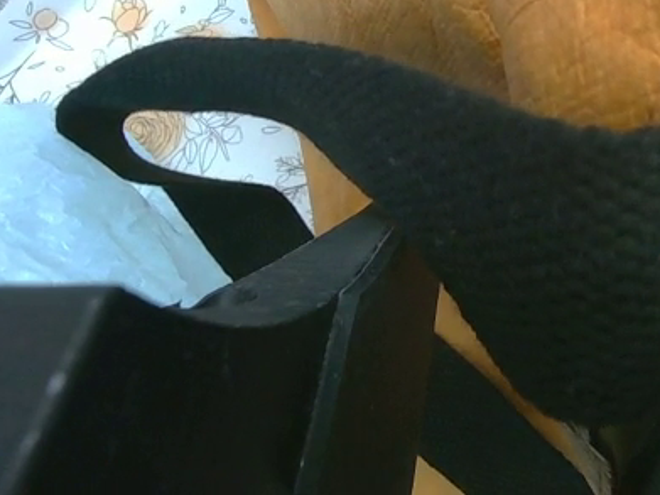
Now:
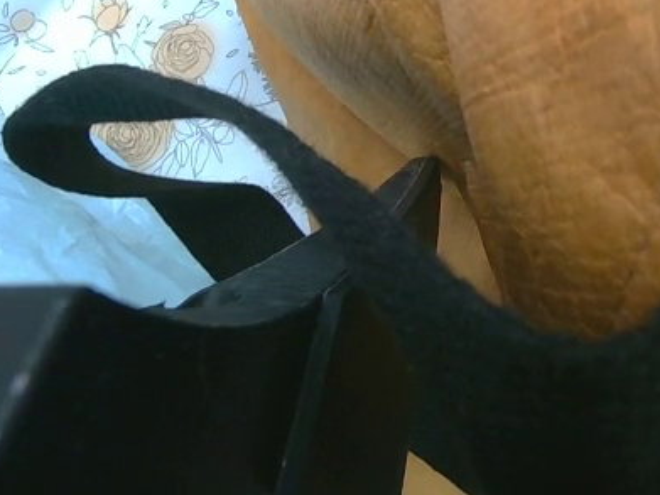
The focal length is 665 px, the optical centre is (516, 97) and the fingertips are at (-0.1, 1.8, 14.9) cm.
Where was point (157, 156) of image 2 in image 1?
[167, 152]
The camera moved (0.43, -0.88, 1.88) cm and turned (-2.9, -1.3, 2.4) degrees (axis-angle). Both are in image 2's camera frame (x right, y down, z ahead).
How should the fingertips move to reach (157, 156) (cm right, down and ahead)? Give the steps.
Same point in image 1: (167, 152)
Lens distortion: small
With the camera's turn undone = (167, 152) rotated by (2.9, 1.3, -2.4) degrees = (189, 132)
Parallax in x = 189 - 157 = 32 px
Pixels from centre = 189 - 516 = -327 px
Depth = (focal length × move right - pixels from centre × move ahead) / parallax = (665 × 0.43 - (-327) × 1.88) / 32 = (285.95 - (-614.76)) / 32 = 900.71 / 32 = 28.1 cm
Right of the camera ≈ -15.3 cm
Down from the camera ≈ 2.5 cm
From the fingertips = (right, down, depth) - fingertips = (-15.3, 2.5, 28.1) - (-0.1, 1.8, 14.9) = (-15.2, 0.7, 13.2) cm
If I closed now, would that point be between the fingertips? no
